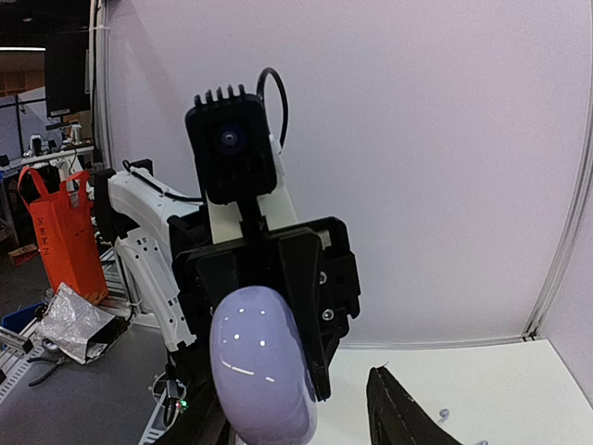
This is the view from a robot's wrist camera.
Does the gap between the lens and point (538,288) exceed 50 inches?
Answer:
nope
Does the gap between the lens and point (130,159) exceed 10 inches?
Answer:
yep
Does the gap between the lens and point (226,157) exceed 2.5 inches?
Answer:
yep
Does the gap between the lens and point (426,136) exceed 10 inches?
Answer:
yep
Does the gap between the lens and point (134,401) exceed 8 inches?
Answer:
yep
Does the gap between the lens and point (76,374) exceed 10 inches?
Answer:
yep
